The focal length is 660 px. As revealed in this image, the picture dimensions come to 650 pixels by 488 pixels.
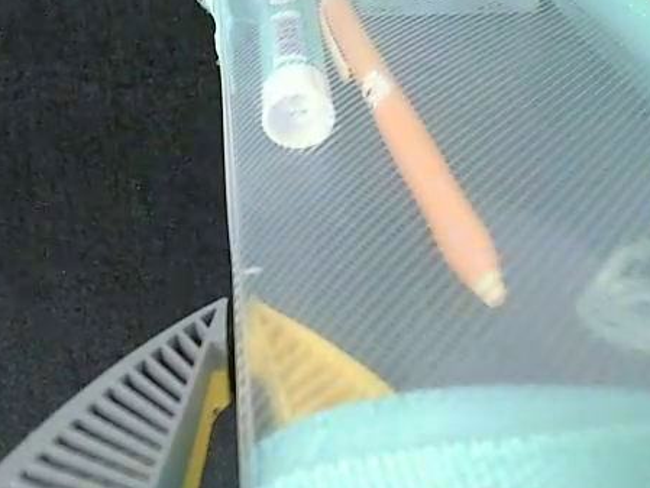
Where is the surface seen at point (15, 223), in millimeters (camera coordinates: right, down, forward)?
(-106, -7, 219)

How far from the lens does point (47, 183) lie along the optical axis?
0.216 m

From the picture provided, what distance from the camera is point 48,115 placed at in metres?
0.209

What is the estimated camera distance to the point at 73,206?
0.219 metres

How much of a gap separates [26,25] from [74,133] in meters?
0.037

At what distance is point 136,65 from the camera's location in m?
0.207

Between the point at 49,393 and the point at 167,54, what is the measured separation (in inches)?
5.11

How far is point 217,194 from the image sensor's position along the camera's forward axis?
220 millimetres

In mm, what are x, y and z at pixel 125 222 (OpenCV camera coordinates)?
(-68, -7, 221)

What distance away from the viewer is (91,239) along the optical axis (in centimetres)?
22.2

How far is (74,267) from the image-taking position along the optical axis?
22.5cm

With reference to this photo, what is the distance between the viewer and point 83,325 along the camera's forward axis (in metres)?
0.231

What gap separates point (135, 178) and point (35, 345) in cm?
7.3

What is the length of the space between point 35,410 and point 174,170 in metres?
0.106
